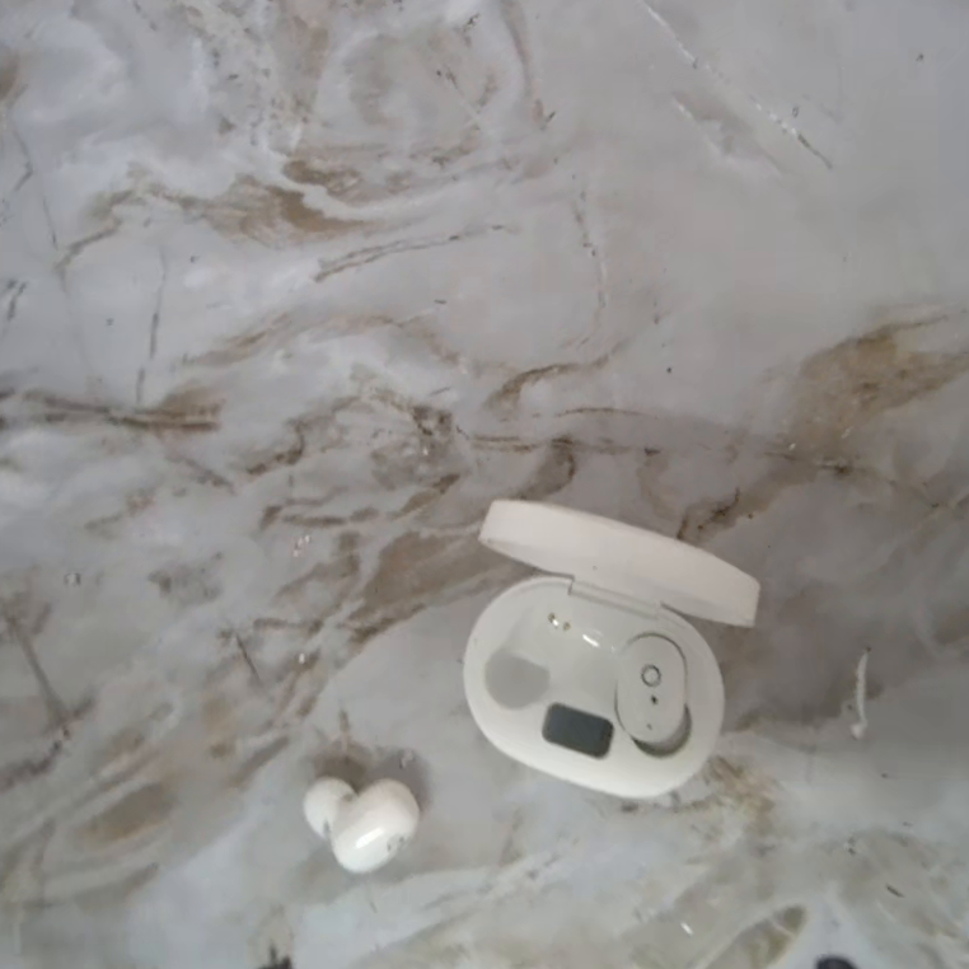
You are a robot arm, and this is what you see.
how far between the loose earbud at [364, 827] and the open white charging case at [593, 689]
(Unit: millimetres)
Answer: ~61 mm
Hey, how wide's the open white charging case? (Unit: millimetres)
Answer: ~57 mm
